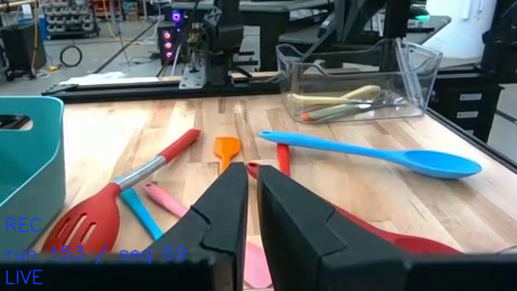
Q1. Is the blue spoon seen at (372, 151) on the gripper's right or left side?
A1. right

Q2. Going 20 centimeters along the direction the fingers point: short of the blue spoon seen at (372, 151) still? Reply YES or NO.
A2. YES

